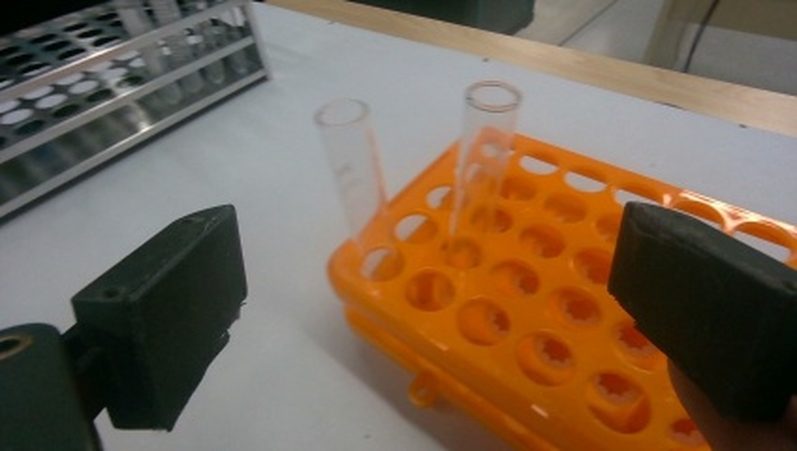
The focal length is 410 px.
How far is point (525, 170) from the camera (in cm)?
19.3
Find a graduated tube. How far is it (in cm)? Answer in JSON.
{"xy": [485, 155], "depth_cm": 12.3}
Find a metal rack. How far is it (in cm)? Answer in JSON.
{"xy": [106, 79], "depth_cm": 30.2}
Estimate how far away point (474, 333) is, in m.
0.14
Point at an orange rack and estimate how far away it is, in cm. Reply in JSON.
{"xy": [519, 342], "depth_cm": 13.3}
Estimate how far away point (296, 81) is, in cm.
37.1
